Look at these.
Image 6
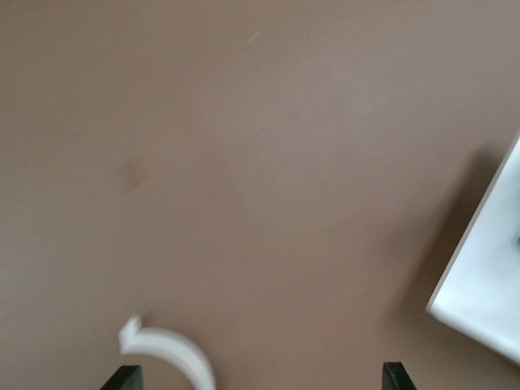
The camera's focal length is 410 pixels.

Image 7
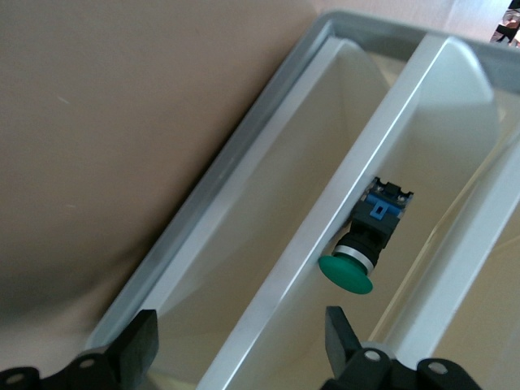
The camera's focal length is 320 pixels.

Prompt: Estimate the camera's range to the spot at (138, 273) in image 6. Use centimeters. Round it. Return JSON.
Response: {"result_cm": 47}

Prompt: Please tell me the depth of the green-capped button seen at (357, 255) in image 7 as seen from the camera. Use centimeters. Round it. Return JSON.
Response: {"result_cm": 17}

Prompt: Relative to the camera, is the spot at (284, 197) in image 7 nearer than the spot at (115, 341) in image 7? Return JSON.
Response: {"result": false}

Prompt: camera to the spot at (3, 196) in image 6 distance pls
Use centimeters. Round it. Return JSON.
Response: {"result_cm": 46}

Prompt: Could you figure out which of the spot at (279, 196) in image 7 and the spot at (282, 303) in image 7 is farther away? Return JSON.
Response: {"result": "spot at (279, 196) in image 7"}

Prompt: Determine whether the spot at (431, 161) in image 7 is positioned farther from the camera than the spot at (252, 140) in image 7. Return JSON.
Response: {"result": true}

